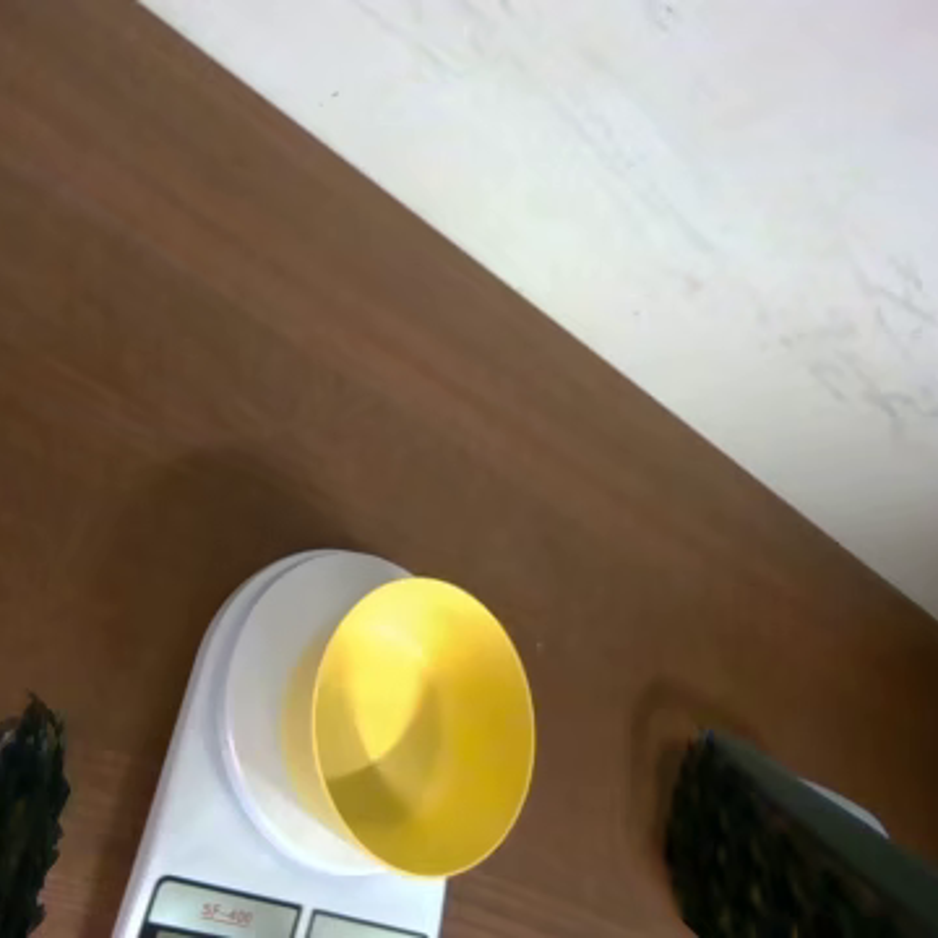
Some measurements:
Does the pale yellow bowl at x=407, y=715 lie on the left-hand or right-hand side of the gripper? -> Right
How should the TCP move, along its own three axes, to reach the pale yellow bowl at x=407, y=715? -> Right 1.2 cm; down 20.4 cm; forward 23.4 cm
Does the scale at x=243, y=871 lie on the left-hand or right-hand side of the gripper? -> Left
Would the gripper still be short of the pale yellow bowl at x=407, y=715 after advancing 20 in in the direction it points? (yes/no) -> No
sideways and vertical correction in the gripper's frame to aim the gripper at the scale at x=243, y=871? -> Left 5.6 cm; down 22.6 cm
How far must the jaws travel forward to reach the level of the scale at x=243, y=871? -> Roughly 16.6 cm
